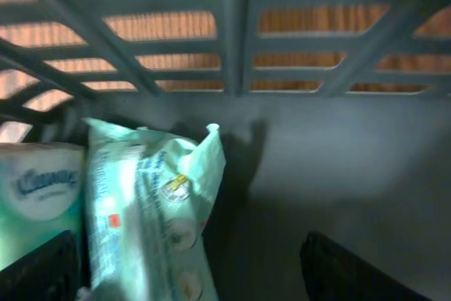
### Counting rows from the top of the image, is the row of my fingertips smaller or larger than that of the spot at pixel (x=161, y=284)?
smaller

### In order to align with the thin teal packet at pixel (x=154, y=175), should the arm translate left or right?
left

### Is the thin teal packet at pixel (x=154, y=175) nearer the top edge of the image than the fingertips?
yes

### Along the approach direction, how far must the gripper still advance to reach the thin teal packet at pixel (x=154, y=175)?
around 16 millimetres

